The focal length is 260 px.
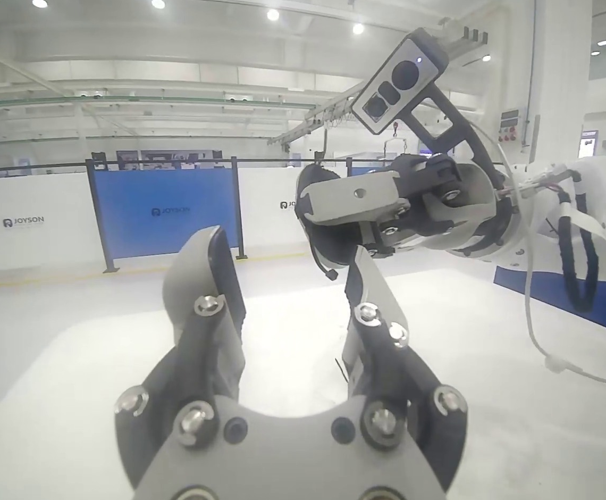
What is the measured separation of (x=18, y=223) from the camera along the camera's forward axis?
2.293 m

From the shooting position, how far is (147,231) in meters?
2.744

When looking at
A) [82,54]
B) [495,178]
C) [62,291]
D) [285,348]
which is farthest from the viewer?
[82,54]

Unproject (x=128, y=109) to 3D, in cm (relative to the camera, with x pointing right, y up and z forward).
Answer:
(-374.5, 302.9, 519.1)

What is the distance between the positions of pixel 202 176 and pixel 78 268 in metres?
1.695

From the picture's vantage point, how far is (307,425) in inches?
2.48

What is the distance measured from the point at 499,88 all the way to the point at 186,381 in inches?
219.86

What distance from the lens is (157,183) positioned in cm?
263.1

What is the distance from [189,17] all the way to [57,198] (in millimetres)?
3745

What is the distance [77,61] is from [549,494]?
22.703 feet

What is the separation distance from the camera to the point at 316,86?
610.4 cm

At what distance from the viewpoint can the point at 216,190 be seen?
112.32 inches

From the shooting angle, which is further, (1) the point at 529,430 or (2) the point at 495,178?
(1) the point at 529,430

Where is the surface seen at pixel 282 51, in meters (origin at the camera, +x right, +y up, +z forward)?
(-0.420, 3.984, 4.991)

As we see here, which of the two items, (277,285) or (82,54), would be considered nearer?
(277,285)

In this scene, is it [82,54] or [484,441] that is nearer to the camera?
[484,441]

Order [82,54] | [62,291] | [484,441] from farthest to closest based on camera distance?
[82,54]
[62,291]
[484,441]

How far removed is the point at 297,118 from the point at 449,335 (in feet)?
23.419

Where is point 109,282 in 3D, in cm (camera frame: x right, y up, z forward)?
(-192.2, -31.8, 239.6)

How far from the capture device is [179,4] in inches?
144.10

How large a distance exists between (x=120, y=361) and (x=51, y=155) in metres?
7.020

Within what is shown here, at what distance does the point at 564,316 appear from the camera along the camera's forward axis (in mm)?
504

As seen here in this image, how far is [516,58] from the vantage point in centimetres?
358.0
